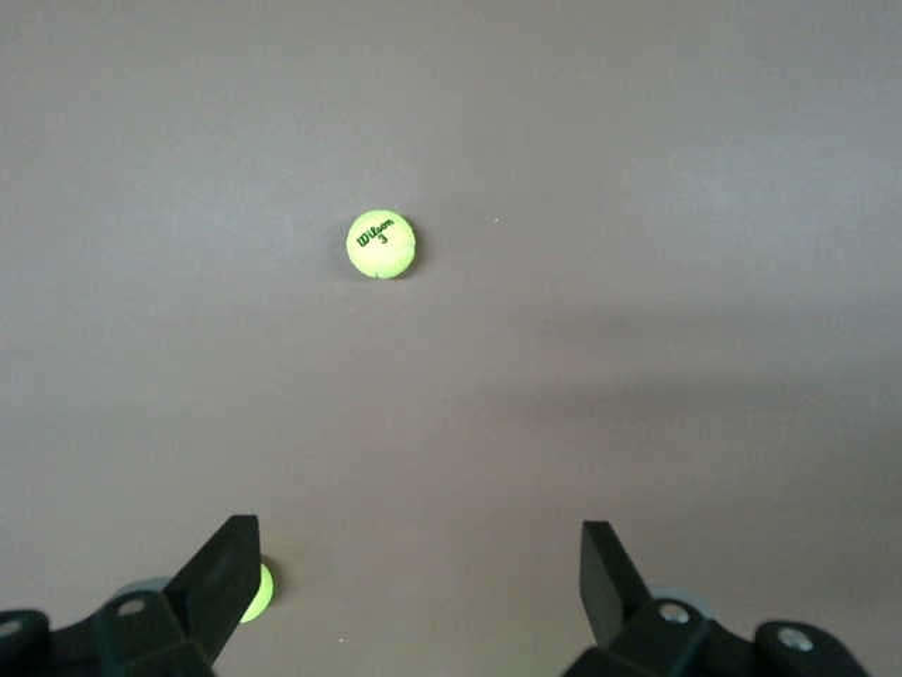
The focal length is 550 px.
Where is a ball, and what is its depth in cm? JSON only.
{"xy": [381, 236], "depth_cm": 52.6}
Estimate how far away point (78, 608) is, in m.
0.652
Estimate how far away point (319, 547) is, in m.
0.641
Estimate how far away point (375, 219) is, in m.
0.532
